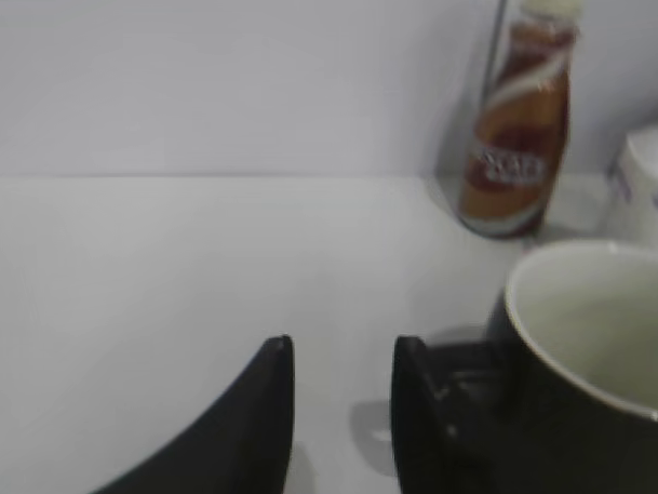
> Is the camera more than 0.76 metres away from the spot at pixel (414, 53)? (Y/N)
N
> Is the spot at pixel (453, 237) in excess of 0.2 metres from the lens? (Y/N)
Y
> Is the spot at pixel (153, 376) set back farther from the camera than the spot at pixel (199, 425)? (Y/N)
Y
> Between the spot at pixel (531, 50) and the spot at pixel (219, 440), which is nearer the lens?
The spot at pixel (219, 440) sits closer.
